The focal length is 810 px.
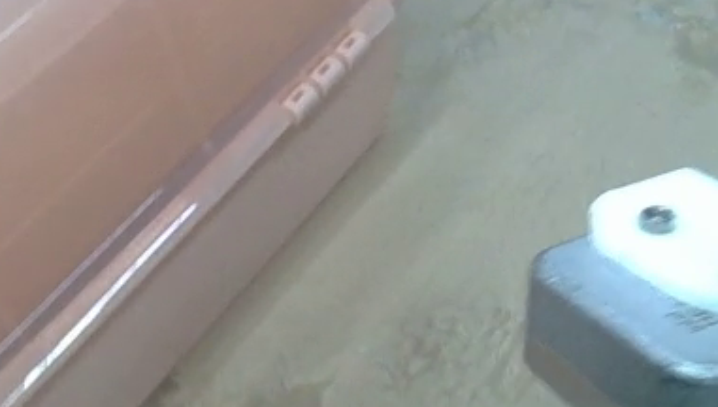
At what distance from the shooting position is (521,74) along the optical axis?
20.71 inches

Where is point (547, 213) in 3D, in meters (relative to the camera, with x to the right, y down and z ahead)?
(0.100, 0.007, 0.451)

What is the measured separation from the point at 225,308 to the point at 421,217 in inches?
4.72

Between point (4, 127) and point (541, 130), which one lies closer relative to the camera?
point (4, 127)

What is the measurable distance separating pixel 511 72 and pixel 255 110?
0.224m

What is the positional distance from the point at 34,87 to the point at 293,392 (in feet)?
0.636

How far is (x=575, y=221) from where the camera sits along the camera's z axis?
44.6 cm

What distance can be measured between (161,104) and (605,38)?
1.068 feet

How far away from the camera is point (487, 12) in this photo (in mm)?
572

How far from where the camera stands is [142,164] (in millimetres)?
322

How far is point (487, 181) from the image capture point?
1.542 feet

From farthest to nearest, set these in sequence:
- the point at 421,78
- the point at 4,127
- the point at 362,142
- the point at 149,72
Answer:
the point at 421,78
the point at 362,142
the point at 149,72
the point at 4,127

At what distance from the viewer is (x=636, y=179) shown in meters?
0.461

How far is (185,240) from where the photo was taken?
1.138 ft

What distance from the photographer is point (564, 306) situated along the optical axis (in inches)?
5.26

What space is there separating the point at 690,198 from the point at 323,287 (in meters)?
0.302

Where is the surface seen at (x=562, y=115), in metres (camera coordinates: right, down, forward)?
(0.117, -0.049, 0.499)

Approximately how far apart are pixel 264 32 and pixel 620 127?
232 mm

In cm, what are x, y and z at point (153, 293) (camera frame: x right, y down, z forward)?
(-8.9, 3.9, 34.3)

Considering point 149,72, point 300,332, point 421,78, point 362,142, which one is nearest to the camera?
point 149,72

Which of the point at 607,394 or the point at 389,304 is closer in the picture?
the point at 607,394

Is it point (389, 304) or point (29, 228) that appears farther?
point (389, 304)

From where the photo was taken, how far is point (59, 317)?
29.8 centimetres
